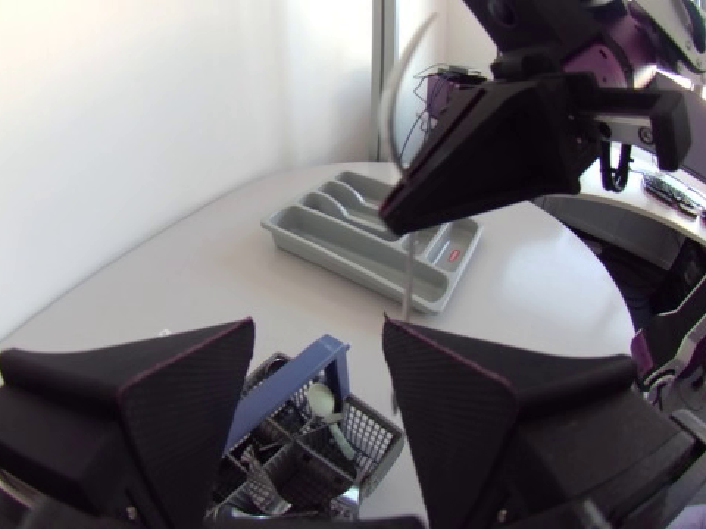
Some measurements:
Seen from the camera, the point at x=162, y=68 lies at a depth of 51.1 cm.
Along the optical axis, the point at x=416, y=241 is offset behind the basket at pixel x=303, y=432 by 37.3 cm.
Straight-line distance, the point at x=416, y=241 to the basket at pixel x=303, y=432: 44.9 cm.
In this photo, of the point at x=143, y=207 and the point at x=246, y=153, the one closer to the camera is the point at x=143, y=207.
